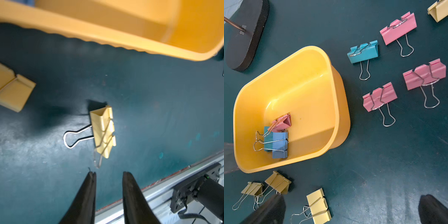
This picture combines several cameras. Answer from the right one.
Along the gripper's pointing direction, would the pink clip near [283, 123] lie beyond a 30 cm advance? no
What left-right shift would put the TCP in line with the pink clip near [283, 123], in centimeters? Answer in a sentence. The TCP must translate sideways to align with the pink clip near [283, 123], by 14.0 cm to the left.
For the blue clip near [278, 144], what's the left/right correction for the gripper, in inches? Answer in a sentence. For the fingers to line up with the blue clip near [278, 144], the hand should shift 5.9 in to the left.
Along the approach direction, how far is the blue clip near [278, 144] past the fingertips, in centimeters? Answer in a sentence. Measured along the approach axis, the fingertips are short of the blue clip near [278, 144] by 18.4 cm.
